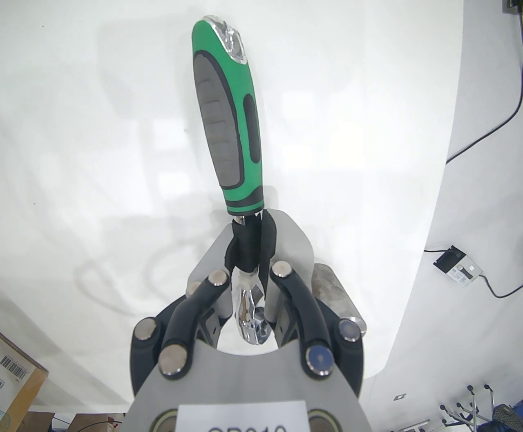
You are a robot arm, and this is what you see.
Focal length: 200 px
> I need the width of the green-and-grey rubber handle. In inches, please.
approx. 1.0 inches
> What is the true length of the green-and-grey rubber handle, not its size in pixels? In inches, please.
approx. 3.4 inches
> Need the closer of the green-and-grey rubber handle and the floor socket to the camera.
the green-and-grey rubber handle
